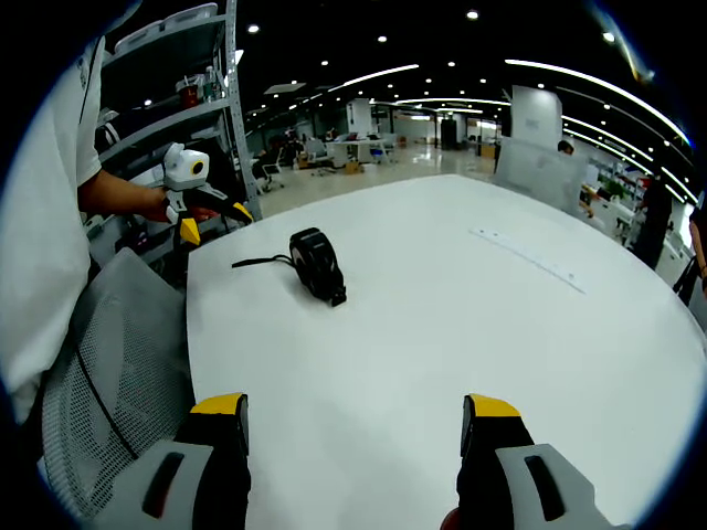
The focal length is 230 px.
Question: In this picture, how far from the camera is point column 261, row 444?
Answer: roughly 16.2 centimeters

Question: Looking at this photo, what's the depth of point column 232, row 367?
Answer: roughly 23.3 centimeters

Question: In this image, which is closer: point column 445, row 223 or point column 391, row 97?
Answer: point column 445, row 223

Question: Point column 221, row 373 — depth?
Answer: roughly 22.5 centimeters

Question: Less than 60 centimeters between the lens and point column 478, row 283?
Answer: yes

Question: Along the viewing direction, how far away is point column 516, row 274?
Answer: roughly 32.6 centimeters

